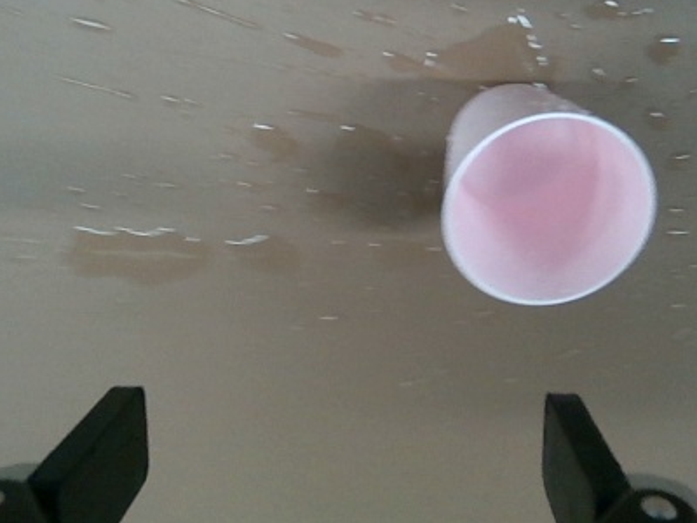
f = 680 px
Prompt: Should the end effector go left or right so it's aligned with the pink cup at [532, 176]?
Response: Right, as far as I can tell.

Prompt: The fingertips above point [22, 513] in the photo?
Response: Yes.

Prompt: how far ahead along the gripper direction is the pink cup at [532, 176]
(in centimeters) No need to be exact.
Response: Around 17cm forward.

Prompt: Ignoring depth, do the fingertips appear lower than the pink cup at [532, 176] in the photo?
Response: Yes.

